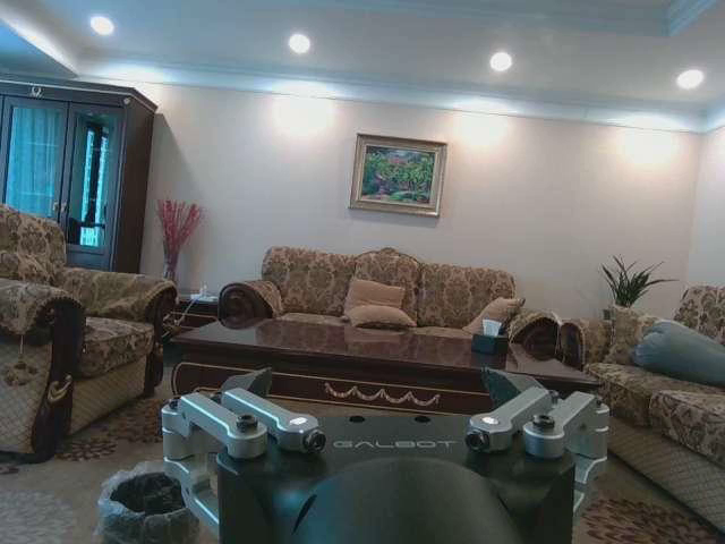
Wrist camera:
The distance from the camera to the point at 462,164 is 3.86 meters.
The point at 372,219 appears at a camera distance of 3.88 meters.
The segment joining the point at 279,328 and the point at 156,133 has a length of 2.64 meters.
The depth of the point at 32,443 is 1.62 meters.
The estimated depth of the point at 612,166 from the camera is 3.82 meters.
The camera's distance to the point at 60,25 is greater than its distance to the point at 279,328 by 1.25 meters.
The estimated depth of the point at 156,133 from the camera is 3.92 meters.
